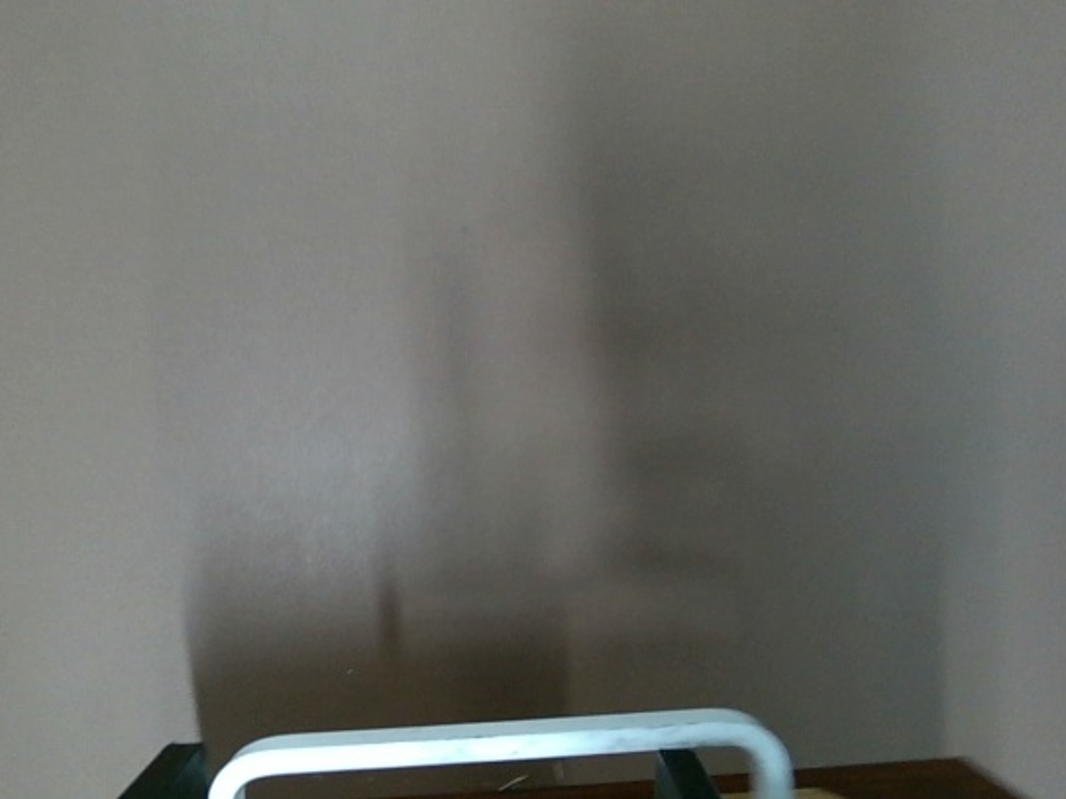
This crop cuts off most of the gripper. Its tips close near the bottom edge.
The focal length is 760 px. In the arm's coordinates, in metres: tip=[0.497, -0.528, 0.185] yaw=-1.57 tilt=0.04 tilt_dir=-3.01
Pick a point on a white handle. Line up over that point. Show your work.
White handle: at (411, 746)
Where the gripper would land: (457, 562)
Gap right in the image ~ -0.011 m
Gap up in the image ~ -0.021 m
Image right, in the arm's axes = (cos(yaw), sin(yaw)) = (cos(-1.57), sin(-1.57)) = (0.001, -1.000)
Image up, in the arm's axes = (-sin(yaw), cos(yaw)) = (1.000, 0.001)
Move = gap right * image right + gap up * image up = -0.011 * (0.001, -1.000) + (-0.021) * (1.000, 0.001) = (-0.021, 0.011) m
Goal = tip + move = (0.497, -0.528) + (-0.021, 0.011) = (0.476, -0.517) m
Length of the move = sqrt((-0.021)**2 + 0.011**2) = 0.024 m
Lined up to begin with (within 0.02 m)? 0.024 >= 0.02, so no
